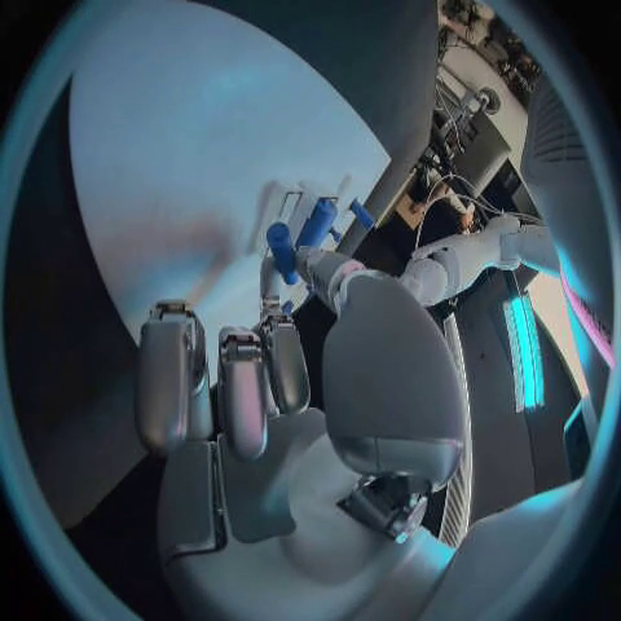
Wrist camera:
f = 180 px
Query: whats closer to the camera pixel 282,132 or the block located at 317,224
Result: Pixel 282,132.
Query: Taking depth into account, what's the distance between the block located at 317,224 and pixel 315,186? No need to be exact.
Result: Around 33 mm.
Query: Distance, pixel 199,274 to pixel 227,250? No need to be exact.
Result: The distance is about 25 mm.
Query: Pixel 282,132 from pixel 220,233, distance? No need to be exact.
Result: 65 mm or so.
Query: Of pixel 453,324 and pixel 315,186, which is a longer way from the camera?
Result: Pixel 453,324 lies farther out.
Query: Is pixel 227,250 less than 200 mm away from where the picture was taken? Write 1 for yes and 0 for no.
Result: 1
